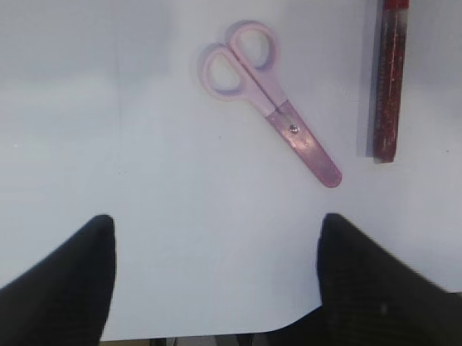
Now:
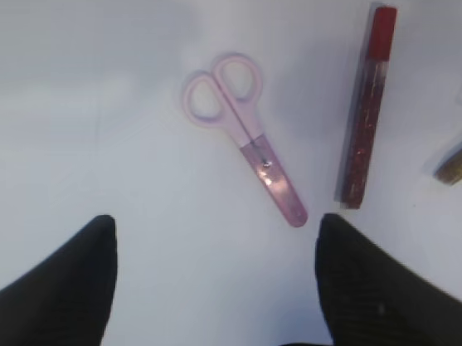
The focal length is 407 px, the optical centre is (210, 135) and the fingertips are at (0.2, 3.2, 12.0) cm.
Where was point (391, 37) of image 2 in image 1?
out of view
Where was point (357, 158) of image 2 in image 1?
[385, 112]
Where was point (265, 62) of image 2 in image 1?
[280, 26]
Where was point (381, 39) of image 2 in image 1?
out of view
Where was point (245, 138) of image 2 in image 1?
[269, 106]
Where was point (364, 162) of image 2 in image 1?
[394, 114]
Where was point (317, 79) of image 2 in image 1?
[335, 37]
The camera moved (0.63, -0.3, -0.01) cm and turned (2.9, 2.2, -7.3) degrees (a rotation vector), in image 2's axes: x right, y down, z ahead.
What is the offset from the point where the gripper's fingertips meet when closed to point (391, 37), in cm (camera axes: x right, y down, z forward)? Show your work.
Same point in image 1: out of view, so can't triangulate
Estimated depth ~ 25.7 cm
Right of the camera ~ 11.3 cm
Down from the camera ~ -6.1 cm
From the fingertips = (right, down, depth) - fingertips = (11.3, -6.1, 25.7) - (0.2, 3.2, 12.0) = (11.1, -9.3, 13.7) cm
Would the fingertips close on that exact spot? no
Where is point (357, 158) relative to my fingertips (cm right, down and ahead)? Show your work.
Same point in image 1: (385, 112)
Lens distortion: small
Without the rotation = (385, 112) rotated by (-2.9, -2.2, 7.3) degrees = (367, 154)
Disparity in x = 367 - 357 = 10 px
Pixels from centre = 367 - 210 = 157 px
Depth = (focal length * move right - pixels from centre * move ahead) / disparity = (407 * 0.63 - 157 * (-0.01)) / 10 = (256.41 - (-1.57)) / 10 = 257.98 / 10 = 25.8 cm
Right of the camera = (x - centre x) * depth / focal length = (357 - 210) * 25.8 / 407 = 9.3 cm
Down from the camera = (y - centre y) * depth / focal length = (158 - 135) * 25.8 / 407 = 1.5 cm
From the fingertips = (right, down, depth) - fingertips = (9.3, 1.5, 25.8) - (0.2, 3.2, 12.0) = (9.1, -1.7, 13.8) cm
Would the fingertips close on that exact spot? no
